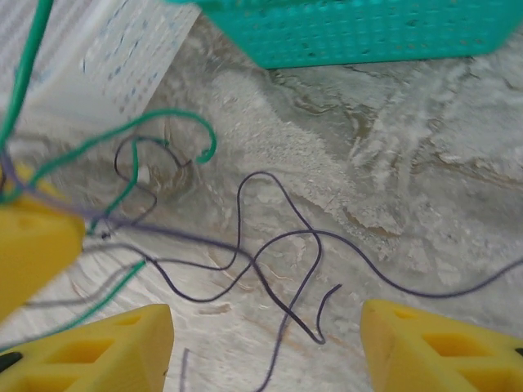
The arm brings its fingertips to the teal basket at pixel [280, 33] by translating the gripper 1 cm right, 8 cm up and 19 cm forward.
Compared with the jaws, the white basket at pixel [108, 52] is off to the left.
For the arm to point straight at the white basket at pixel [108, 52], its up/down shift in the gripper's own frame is 7 cm up.
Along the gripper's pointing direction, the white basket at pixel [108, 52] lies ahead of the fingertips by 20 cm.
